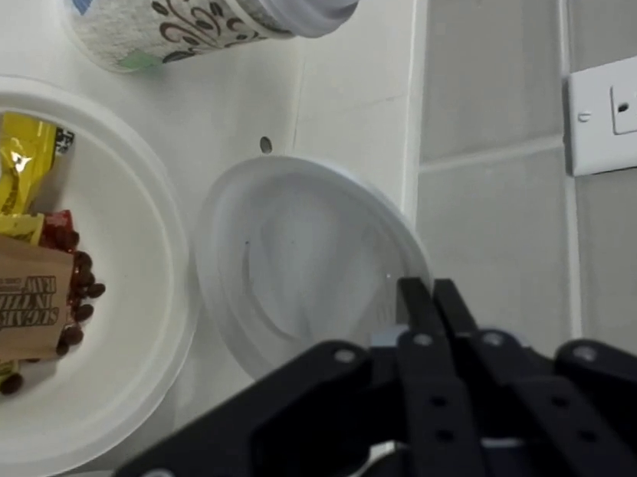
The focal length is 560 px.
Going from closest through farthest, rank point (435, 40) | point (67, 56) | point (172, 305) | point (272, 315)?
1. point (272, 315)
2. point (172, 305)
3. point (67, 56)
4. point (435, 40)

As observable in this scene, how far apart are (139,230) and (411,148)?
200 millimetres

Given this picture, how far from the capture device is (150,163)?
266mm

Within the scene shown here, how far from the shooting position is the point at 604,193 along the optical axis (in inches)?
12.41

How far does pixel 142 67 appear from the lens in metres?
0.317

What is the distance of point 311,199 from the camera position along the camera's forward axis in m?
0.186

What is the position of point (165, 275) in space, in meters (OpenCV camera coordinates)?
(-0.076, 0.018, 0.280)

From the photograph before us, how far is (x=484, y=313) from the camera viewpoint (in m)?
0.337

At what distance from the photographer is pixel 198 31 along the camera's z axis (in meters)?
0.261

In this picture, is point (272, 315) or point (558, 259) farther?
point (558, 259)

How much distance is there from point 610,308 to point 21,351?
28.7cm

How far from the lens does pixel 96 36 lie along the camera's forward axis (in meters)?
0.292

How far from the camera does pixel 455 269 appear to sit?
14.02 inches

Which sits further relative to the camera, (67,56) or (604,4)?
(604,4)

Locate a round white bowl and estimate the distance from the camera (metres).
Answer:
(141, 285), 0.284 metres

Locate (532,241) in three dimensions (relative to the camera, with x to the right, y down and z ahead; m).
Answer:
(0.127, 0.002, 0.332)

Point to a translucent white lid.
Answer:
(294, 249)

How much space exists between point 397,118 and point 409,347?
1.000 ft

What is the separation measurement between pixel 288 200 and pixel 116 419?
126 millimetres
